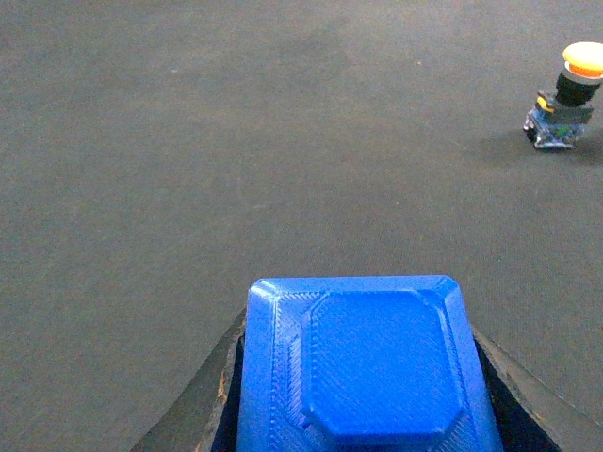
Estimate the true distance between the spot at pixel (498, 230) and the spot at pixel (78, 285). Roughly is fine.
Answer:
Approximately 30 cm.
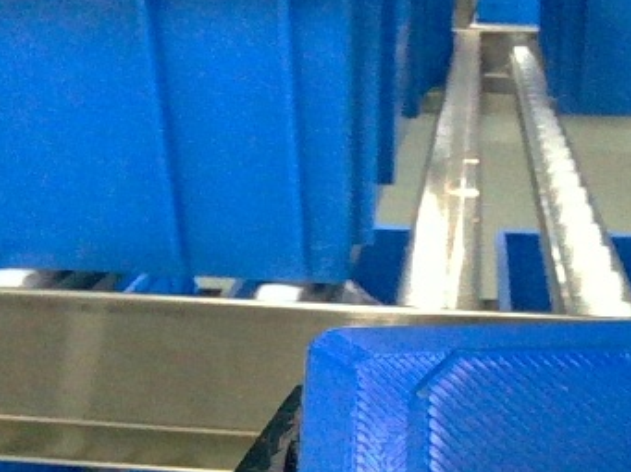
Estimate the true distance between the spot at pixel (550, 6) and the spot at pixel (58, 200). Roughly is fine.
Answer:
Approximately 54 cm.
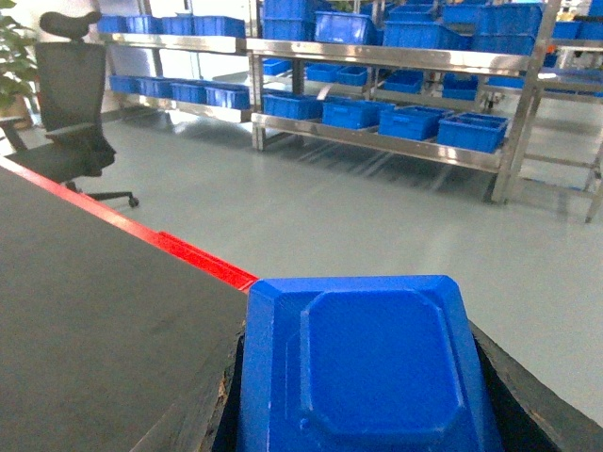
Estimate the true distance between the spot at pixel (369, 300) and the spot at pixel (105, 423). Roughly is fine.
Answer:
Approximately 38 cm.
